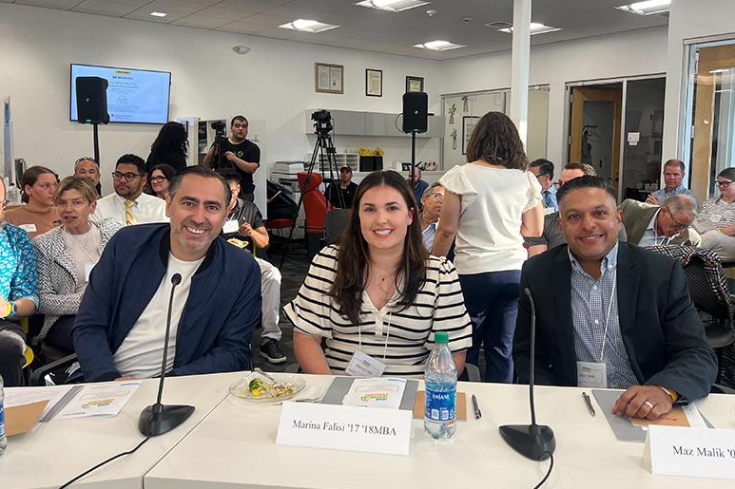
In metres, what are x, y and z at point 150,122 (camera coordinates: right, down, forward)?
(-3.03, -1.72, 8.88)

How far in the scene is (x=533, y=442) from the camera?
1365 millimetres

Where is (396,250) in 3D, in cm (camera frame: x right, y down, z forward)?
(10, 2, 214)

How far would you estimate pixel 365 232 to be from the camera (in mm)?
2118

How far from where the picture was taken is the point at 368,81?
1088cm

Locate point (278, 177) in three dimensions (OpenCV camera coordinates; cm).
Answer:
(-134, -102, 951)

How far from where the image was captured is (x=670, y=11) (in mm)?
6177

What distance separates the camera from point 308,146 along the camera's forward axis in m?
10.3

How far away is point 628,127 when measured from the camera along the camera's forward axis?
921 centimetres

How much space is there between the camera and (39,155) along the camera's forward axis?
26.7 ft

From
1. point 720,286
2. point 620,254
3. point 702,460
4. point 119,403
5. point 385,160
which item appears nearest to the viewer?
point 702,460

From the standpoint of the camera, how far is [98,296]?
7.25 feet

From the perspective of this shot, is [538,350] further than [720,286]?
No

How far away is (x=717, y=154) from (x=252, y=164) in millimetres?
5037

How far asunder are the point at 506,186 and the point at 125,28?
7301 mm

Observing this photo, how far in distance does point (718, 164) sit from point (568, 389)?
5.54m

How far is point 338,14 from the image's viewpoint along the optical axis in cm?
811

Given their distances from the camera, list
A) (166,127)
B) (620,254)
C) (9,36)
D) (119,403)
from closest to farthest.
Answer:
(119,403) < (620,254) < (166,127) < (9,36)

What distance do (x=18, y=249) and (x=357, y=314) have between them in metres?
1.75

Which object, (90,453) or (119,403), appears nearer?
(90,453)

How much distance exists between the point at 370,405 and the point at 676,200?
8.57 feet

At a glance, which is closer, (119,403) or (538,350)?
(119,403)

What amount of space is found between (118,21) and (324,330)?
25.7 feet
